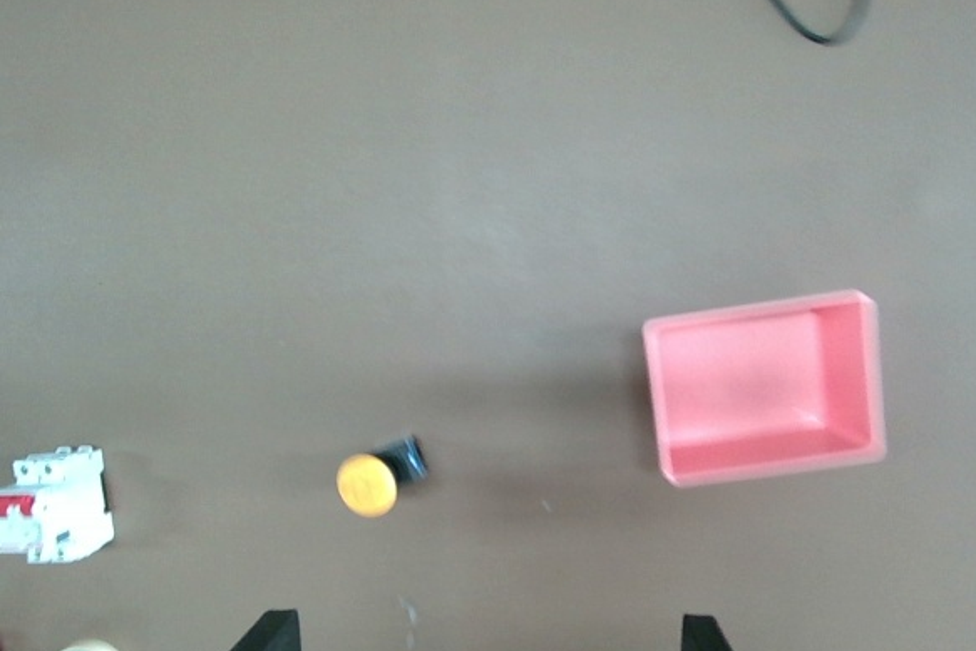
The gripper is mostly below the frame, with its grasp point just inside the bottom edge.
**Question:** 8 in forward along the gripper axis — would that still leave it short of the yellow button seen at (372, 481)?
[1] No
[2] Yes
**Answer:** 2

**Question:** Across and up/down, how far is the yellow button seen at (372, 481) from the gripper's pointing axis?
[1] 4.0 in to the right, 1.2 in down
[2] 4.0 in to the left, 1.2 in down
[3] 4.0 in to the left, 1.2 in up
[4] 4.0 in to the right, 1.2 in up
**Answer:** 2

